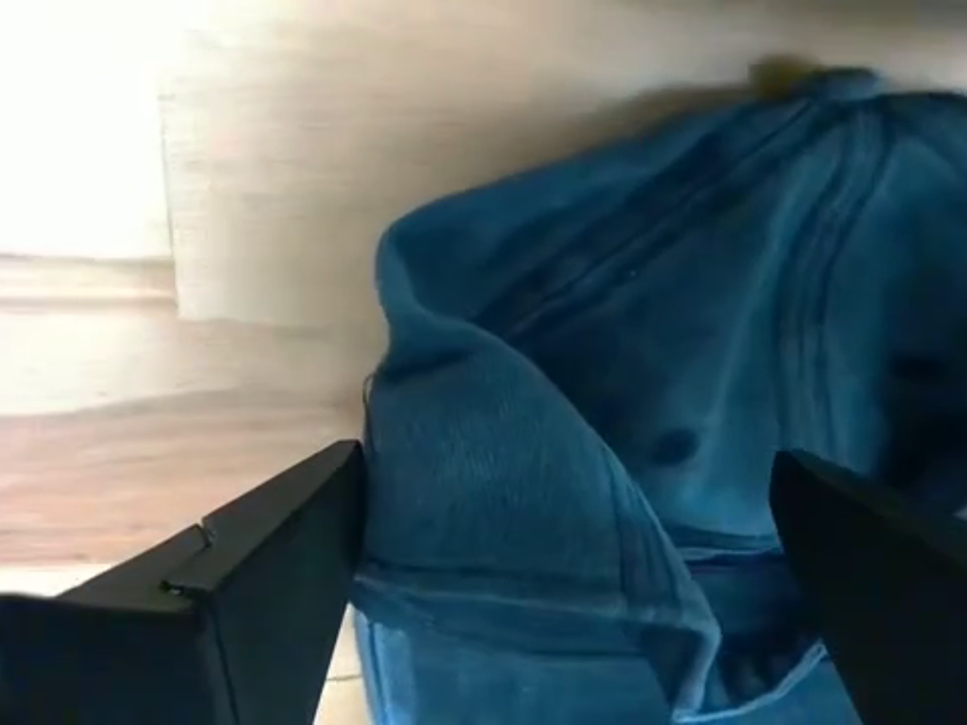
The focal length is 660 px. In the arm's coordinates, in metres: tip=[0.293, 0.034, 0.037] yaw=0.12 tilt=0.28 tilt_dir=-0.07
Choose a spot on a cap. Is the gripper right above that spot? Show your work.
Cap: at (550, 502)
Where the gripper would land: (595, 482)
Offset right in the picture ≈ -0.009 m
Offset up in the picture ≈ 0.001 m
Picture right, in the arm's axes = (cos(yaw), sin(yaw)) = (cos(0.12), sin(0.12)) = (0.993, 0.120)
Picture up, in the arm's axes = (-sin(yaw), cos(yaw)) = (-0.120, 0.993)
Move = offset right × picture right + offset up × picture up = -0.009 × (0.993, 0.120) + 0.001 × (-0.120, 0.993) = (-0.009, 0.000) m
Goal = tip + move = (0.293, 0.034) + (-0.009, 0.000) = (0.284, 0.034) m
Distance to move = √((-0.009)² + 0.000²) = 0.009 m
Lined up (within 0.02 m)? 0.009 < 0.02, so yes
